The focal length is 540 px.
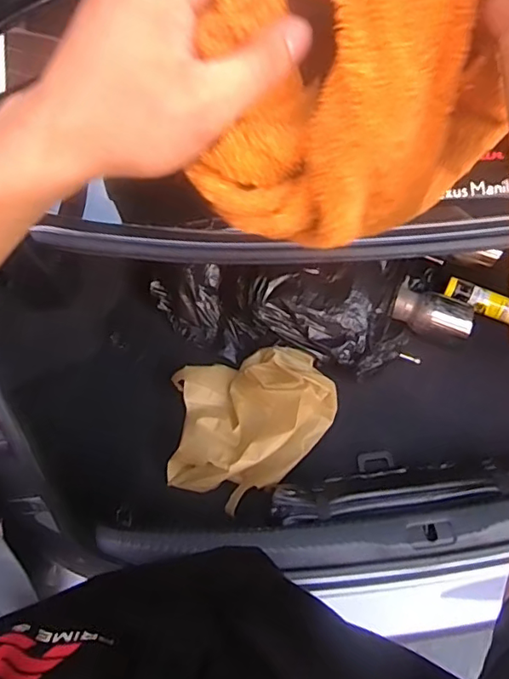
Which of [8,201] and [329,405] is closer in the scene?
[8,201]

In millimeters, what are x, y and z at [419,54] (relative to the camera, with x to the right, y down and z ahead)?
(67, -115, 219)

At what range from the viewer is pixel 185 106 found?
22.0 cm

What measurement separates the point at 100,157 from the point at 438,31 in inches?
5.79

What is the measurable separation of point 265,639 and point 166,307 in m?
0.926

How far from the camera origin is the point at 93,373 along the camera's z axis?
43.87 inches

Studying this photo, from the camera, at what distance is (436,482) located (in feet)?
3.085

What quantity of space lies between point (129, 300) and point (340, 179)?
3.140 feet

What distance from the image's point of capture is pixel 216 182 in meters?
0.272

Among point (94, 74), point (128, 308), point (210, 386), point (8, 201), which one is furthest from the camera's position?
point (128, 308)

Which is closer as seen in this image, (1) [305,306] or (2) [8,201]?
(2) [8,201]

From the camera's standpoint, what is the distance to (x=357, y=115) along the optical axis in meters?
0.231

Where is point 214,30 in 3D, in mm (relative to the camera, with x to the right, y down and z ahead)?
(-16, -123, 215)

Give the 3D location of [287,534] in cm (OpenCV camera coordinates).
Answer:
(5.1, 30.3, 84.0)

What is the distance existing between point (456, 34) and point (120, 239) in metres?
0.482

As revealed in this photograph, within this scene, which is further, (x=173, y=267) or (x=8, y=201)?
(x=173, y=267)

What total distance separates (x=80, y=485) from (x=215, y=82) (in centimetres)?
93.1

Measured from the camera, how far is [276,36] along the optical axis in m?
0.227

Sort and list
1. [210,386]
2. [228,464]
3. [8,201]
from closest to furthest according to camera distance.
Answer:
[8,201] < [228,464] < [210,386]

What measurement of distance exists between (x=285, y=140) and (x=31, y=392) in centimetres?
95.4

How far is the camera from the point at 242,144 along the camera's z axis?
256 millimetres

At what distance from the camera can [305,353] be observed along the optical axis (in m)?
1.133

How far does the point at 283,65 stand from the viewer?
0.771ft
